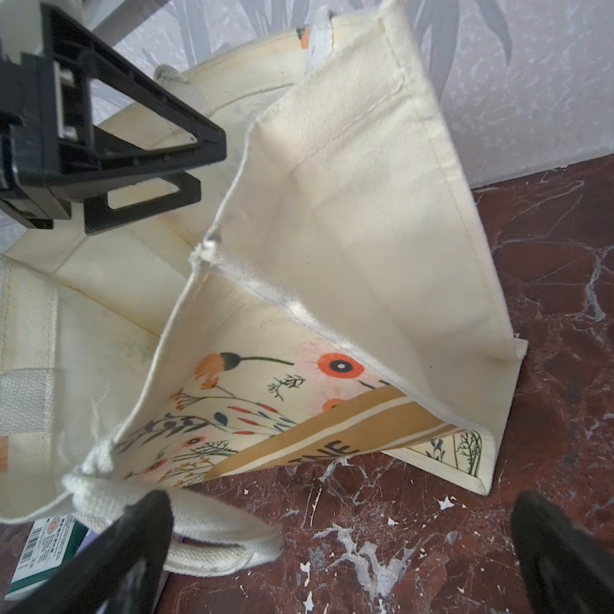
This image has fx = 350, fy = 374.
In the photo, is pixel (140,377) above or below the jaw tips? above
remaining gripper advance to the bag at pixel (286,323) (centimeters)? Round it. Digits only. 7
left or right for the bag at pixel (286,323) left
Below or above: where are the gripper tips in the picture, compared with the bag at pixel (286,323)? below
